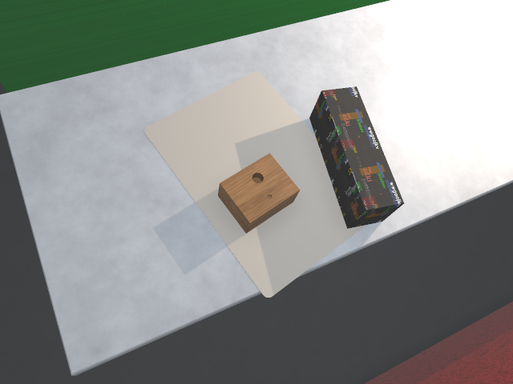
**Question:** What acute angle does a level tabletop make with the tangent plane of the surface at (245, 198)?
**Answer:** 0°

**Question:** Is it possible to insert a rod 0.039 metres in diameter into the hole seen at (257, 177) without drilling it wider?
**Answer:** no

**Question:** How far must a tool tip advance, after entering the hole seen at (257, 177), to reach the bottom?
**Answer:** 0.019 metres

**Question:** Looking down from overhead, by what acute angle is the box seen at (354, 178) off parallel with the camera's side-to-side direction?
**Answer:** 76°

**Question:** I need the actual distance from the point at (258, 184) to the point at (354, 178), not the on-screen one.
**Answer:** 0.165 metres

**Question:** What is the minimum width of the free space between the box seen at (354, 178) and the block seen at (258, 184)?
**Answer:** 0.085 metres

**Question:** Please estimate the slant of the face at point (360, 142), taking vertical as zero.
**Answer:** 90°

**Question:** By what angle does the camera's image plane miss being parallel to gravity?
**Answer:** 65°

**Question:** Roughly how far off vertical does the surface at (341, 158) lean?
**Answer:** 1°

